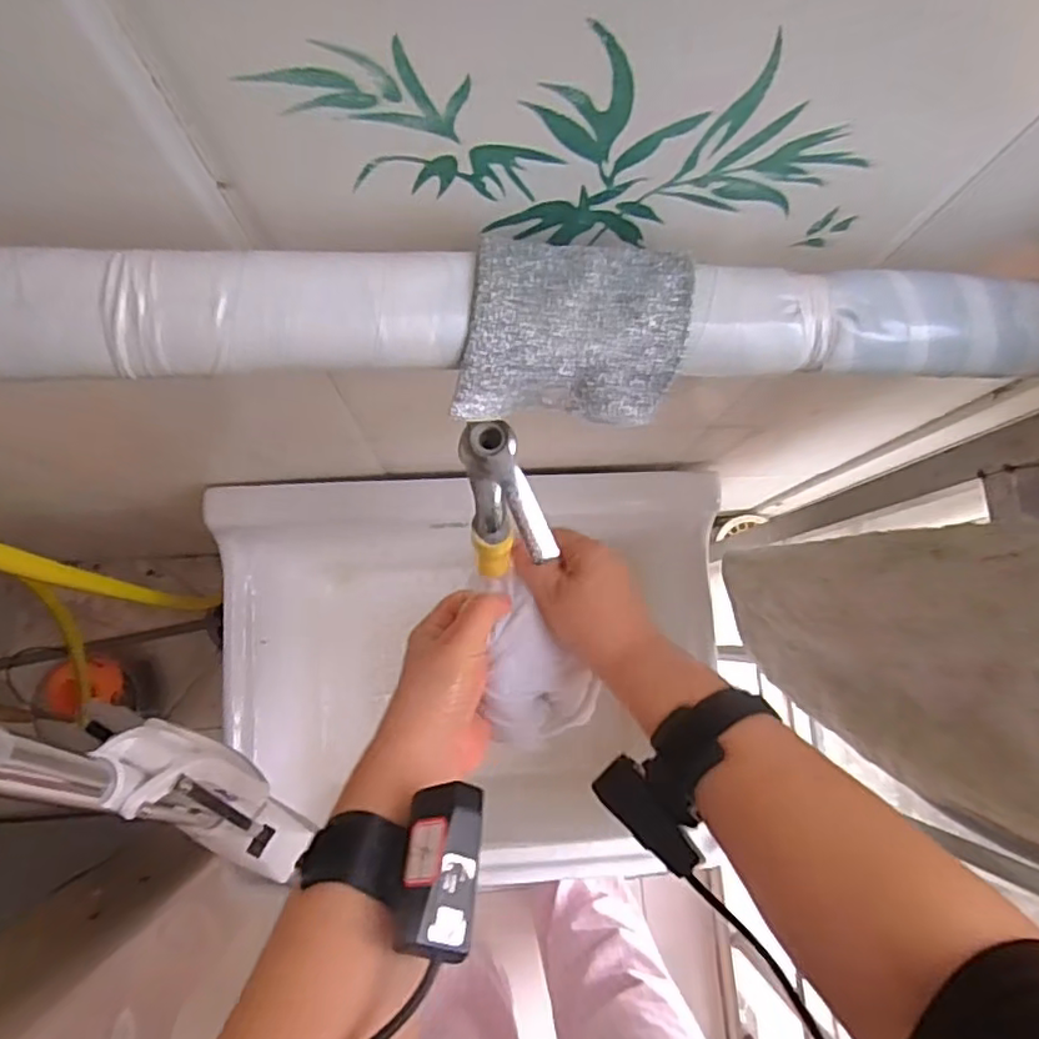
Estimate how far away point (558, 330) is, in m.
0.267
